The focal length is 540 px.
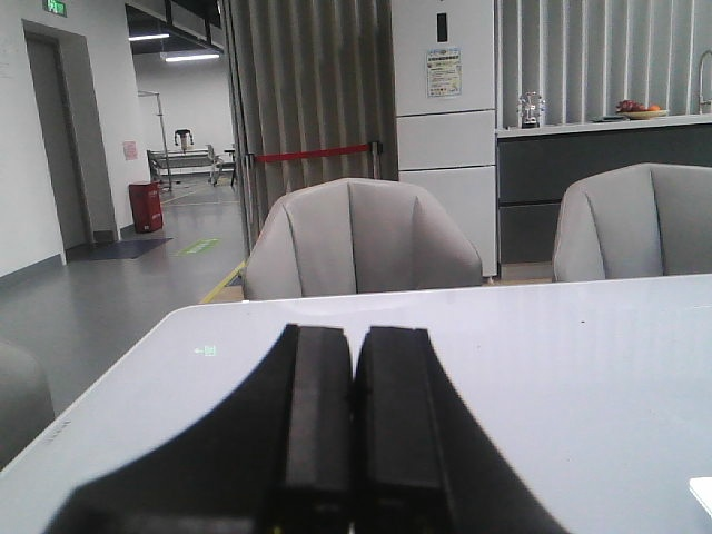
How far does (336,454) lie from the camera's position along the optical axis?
3.15 inches

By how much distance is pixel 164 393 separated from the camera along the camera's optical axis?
623 mm

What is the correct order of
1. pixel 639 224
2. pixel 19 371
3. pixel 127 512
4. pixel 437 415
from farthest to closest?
1. pixel 639 224
2. pixel 19 371
3. pixel 437 415
4. pixel 127 512

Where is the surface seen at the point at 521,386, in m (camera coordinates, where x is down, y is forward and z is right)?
(0.152, 0.578, 0.173)

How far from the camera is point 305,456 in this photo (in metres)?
0.08

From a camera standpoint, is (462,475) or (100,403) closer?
(462,475)

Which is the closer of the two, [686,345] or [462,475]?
[462,475]

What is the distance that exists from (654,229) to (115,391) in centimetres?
100.5

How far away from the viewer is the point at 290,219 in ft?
3.88

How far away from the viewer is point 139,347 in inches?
30.01

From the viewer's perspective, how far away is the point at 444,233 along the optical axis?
45.22 inches

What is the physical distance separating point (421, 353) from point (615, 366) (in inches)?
22.98

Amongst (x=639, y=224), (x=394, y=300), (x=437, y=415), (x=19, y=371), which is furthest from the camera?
(x=639, y=224)

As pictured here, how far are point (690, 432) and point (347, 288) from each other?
80.0 centimetres

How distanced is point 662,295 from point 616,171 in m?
0.39

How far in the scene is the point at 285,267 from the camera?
45.07 inches

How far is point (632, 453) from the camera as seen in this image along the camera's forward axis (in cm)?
45.3

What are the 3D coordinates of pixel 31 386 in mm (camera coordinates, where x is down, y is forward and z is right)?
(182, 694, -410)

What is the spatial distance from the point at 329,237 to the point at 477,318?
0.50 m

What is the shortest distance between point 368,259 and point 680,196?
64.2 centimetres

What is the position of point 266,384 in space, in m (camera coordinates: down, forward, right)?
(0.025, 0.094, -0.016)

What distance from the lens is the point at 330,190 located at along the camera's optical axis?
122.6 cm

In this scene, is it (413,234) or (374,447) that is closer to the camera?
(374,447)
